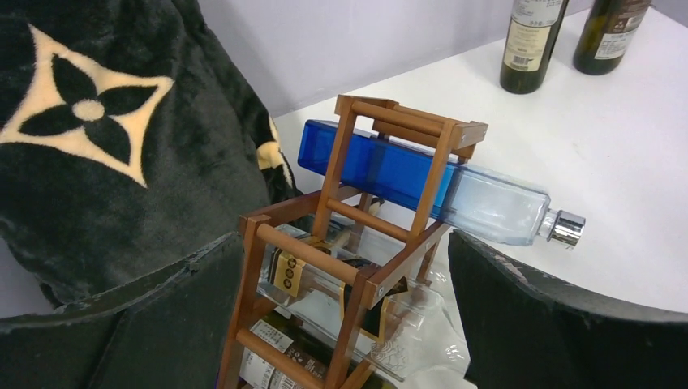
> How far is the surface at 282,177 from where the picture was taken? Answer in cm. Reply in plain English.
The camera is 44.9 cm from the surface at 282,177.
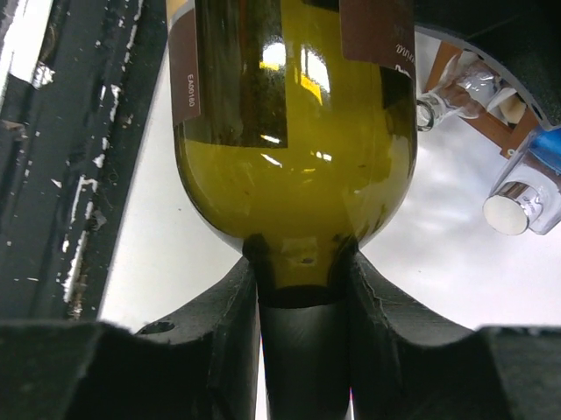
> How far is the surface at 238,240 from where the picture was taken? Answer in cm. Reply in plain English.
The camera is 11.5 cm from the surface at 238,240.
